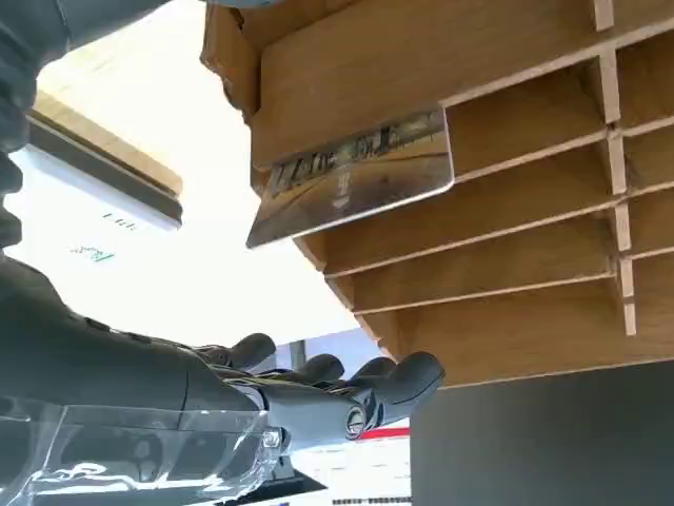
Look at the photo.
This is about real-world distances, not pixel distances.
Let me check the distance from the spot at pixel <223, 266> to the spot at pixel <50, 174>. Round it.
approx. 21 centimeters

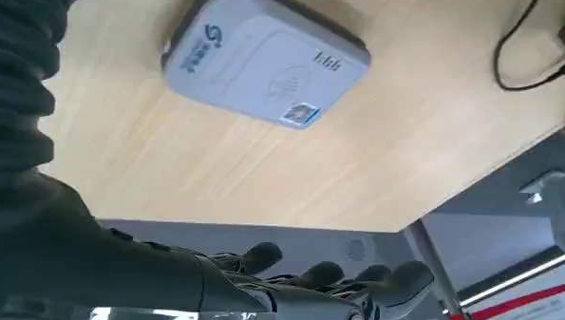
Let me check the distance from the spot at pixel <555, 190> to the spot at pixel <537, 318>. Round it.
approx. 384 centimeters

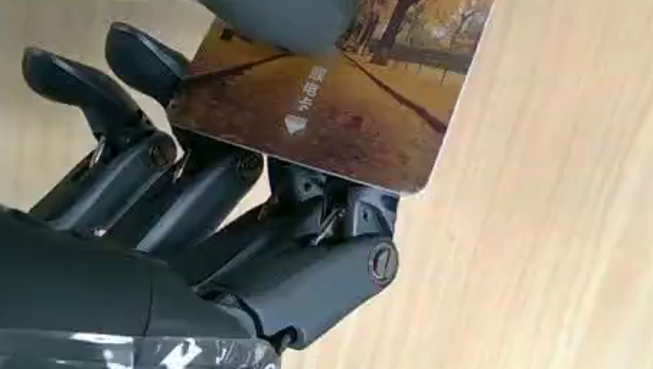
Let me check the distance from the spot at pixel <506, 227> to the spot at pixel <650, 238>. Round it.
approx. 8 centimeters

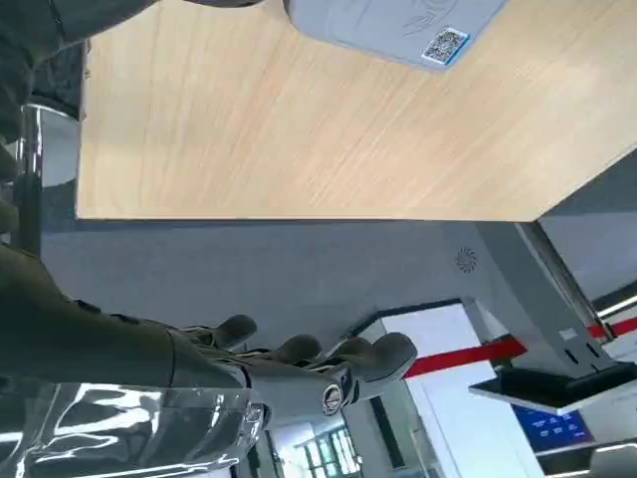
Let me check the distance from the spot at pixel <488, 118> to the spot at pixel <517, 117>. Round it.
approx. 4 centimeters

